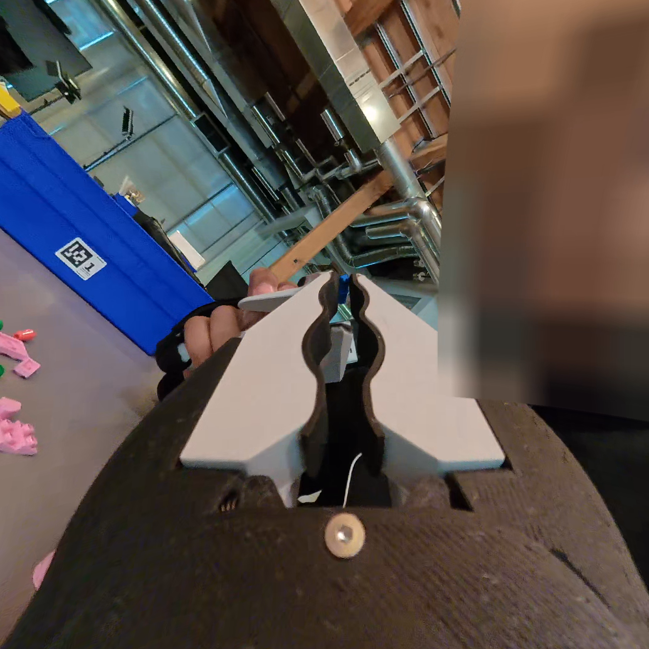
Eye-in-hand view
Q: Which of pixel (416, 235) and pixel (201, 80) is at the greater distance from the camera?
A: Pixel (201, 80)
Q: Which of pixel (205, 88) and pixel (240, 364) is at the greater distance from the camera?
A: Pixel (205, 88)
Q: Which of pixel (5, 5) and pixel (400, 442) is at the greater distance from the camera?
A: Pixel (5, 5)
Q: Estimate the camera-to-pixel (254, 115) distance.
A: Roughly 4.35 m
